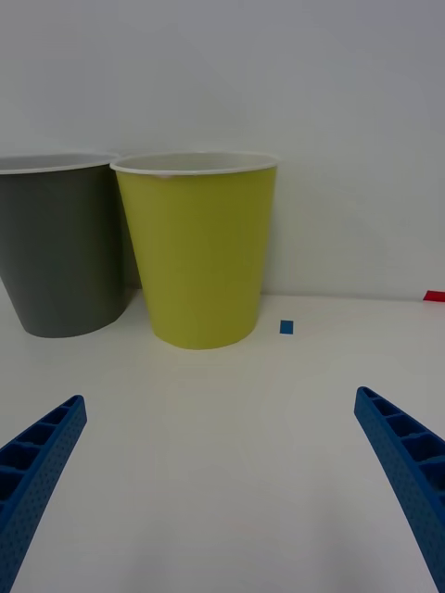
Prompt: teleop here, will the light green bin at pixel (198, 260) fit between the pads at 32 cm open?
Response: Yes

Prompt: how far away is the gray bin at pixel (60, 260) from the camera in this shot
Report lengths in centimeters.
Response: 45.4 cm

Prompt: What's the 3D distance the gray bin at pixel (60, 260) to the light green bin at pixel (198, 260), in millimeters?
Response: 178 mm

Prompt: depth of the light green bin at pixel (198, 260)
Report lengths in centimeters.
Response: 41.8 cm

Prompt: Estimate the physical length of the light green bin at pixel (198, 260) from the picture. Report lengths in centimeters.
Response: 28.6 cm

